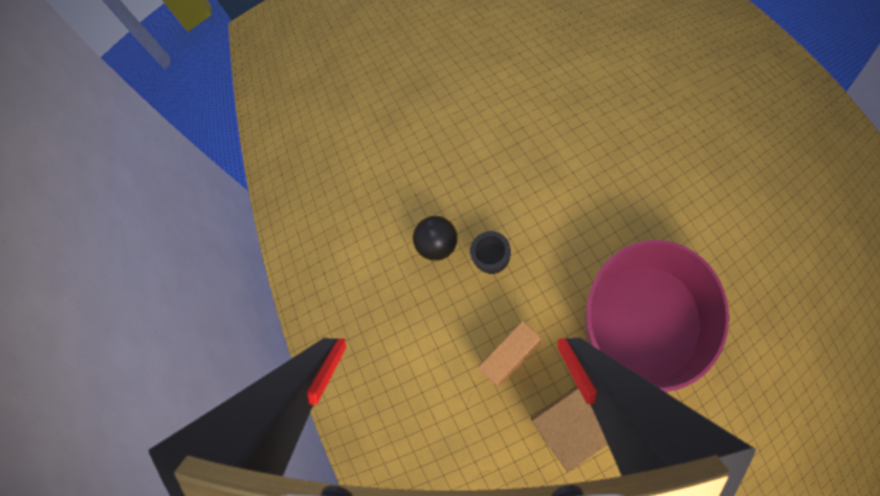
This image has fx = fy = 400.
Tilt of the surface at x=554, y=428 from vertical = 90 degrees
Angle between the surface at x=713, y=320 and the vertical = 7 degrees
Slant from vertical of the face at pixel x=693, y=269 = 6 degrees
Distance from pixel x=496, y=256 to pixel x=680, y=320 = 18.6 centimetres
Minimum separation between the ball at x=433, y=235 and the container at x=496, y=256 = 1.4 centimetres
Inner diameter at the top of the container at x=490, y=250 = 2.8 centimetres
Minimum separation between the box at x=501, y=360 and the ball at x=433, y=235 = 9.3 centimetres
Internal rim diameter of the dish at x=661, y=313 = 11.9 centimetres
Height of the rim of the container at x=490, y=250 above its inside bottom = 1.7 centimetres
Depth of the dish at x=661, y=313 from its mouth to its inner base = 4.6 centimetres
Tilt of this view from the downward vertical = 24 degrees
